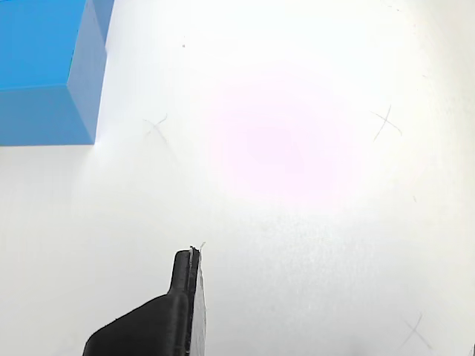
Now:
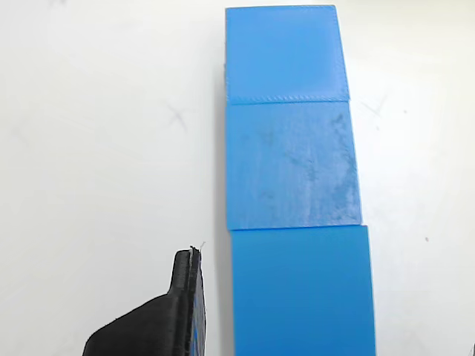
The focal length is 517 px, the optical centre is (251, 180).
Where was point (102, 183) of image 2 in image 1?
out of view
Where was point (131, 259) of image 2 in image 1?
out of view
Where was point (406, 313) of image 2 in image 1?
[172, 103]
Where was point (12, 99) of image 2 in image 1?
out of view
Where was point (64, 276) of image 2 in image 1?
out of view
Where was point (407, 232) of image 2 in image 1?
[185, 38]
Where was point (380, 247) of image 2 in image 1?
[155, 48]
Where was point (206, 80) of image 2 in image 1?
out of view
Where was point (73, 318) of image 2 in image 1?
out of view
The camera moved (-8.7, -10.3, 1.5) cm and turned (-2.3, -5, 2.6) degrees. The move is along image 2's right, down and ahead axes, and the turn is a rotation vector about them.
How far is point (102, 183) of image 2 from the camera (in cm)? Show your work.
Same point in image 1: out of view, so can't triangulate
Depth by eye ≈ 23.9 cm
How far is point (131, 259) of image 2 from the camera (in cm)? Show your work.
Same point in image 1: out of view, so can't triangulate
Depth by eye ≈ 22.6 cm
